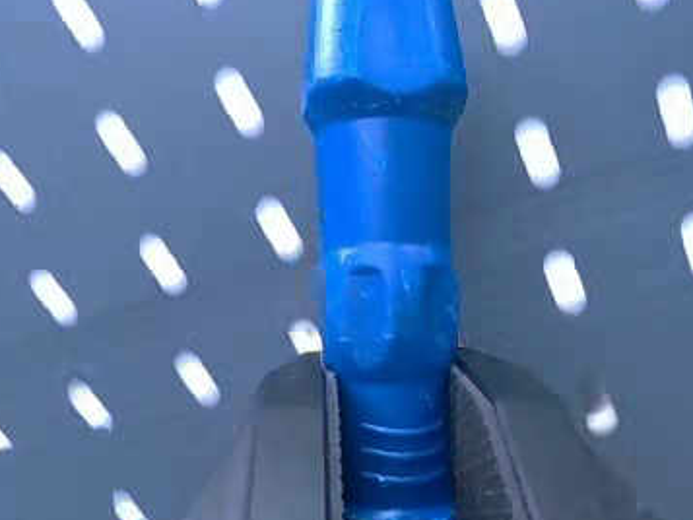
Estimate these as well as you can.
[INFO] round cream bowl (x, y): Round cream bowl not found
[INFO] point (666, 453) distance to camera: 13.3 centimeters
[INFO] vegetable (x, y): Can't see any vegetable
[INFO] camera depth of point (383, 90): 8.5 centimeters
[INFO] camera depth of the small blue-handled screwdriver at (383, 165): 8.7 centimeters
